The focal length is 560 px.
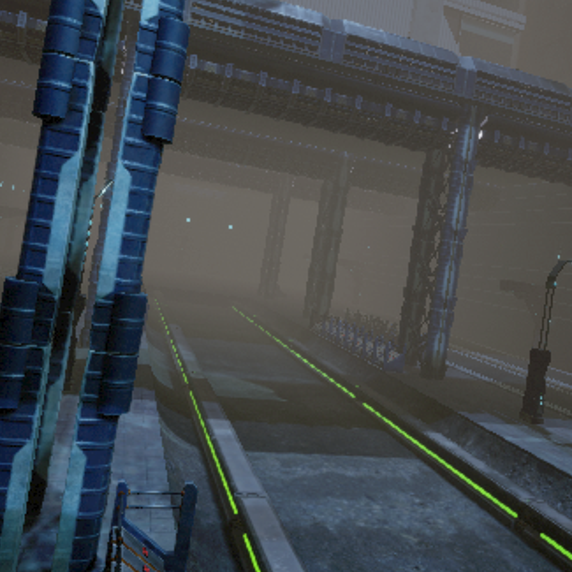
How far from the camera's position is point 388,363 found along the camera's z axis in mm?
24926

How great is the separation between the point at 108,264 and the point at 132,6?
16717 millimetres

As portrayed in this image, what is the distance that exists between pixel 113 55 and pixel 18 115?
29.0m

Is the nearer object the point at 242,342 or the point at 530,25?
the point at 242,342

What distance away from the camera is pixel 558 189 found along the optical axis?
3573cm

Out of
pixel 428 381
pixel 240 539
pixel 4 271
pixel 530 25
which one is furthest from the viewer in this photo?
pixel 530 25

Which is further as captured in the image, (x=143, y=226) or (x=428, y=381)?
(x=428, y=381)

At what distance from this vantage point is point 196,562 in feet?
30.7

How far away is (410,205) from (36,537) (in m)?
50.9

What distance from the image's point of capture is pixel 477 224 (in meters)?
44.1

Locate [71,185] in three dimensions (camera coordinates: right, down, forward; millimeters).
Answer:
(-2226, -1064, 5861)

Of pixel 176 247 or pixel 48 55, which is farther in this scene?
pixel 176 247

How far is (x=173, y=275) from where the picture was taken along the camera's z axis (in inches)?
2658

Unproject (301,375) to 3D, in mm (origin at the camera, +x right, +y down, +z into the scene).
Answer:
(764, 4091, 26759)

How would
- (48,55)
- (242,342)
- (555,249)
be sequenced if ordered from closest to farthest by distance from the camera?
(48,55)
(242,342)
(555,249)

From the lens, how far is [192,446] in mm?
15371

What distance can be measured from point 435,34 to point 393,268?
22732 millimetres

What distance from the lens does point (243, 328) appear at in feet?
130

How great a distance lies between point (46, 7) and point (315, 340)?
849 inches

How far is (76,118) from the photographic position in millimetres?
5809

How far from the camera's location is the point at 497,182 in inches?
1588

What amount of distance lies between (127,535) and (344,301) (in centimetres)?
5991

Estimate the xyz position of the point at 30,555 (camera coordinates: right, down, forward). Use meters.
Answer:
(-3.31, 3.46, 7.74)
